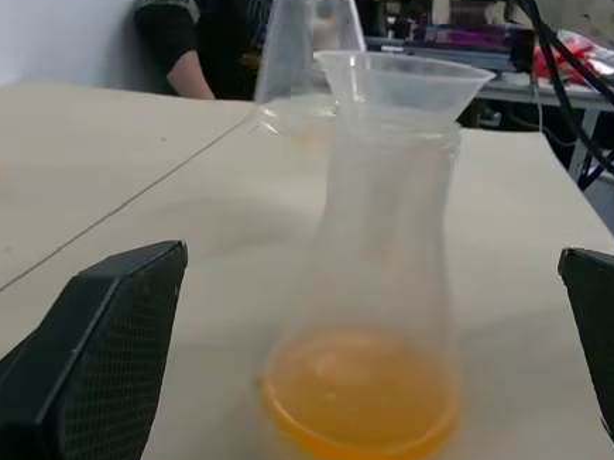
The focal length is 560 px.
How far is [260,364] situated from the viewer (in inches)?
10.53

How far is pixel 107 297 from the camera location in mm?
72

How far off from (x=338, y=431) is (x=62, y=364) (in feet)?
0.605

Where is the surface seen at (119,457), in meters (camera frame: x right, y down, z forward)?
(-0.024, 0.029, 0.072)

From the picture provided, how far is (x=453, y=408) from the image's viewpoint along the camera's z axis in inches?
9.75

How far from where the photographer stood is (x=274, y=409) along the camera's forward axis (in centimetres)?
23.9

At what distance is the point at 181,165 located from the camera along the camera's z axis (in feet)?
1.792

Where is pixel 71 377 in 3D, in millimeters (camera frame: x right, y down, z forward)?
(-25, 16, 61)

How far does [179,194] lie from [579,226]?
33.6 cm

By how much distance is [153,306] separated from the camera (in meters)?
0.084

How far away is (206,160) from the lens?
0.561 meters

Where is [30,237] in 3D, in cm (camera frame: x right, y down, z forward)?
(-18.6, 0.5, 38.3)

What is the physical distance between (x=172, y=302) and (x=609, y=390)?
7.1 cm

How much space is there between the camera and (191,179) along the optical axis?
1.665 feet

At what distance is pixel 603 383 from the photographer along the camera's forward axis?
84 mm

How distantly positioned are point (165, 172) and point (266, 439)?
0.346 meters
